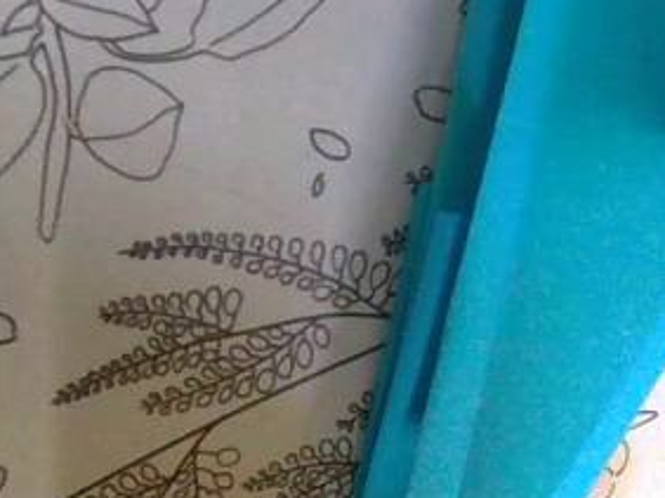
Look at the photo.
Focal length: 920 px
**How far is the folded sheet seen at 661,119 from me, looking through this camera?
[a] 47 mm [b] 93 mm [c] 184 mm**
[b]

**depth of the spot at 248,102
[a] 19 mm [b] 40 mm [c] 83 mm [d] 175 mm**
[c]

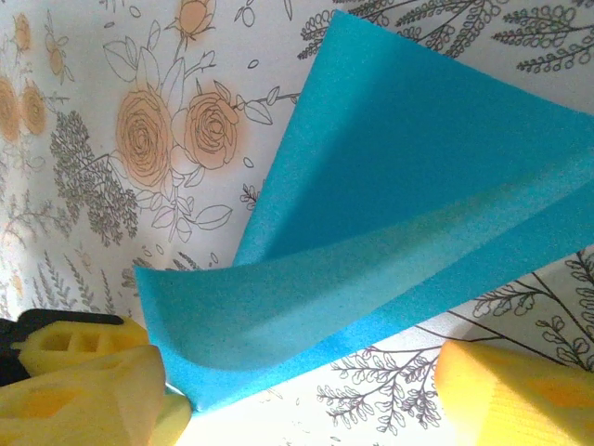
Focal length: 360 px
**How far is the paper seen at 407,214 from me, looking through this camera?
[a] 53 mm [b] 86 mm [c] 142 mm**
[b]

**depth of the spot at 99,37
[a] 232 mm [b] 153 mm**
[b]

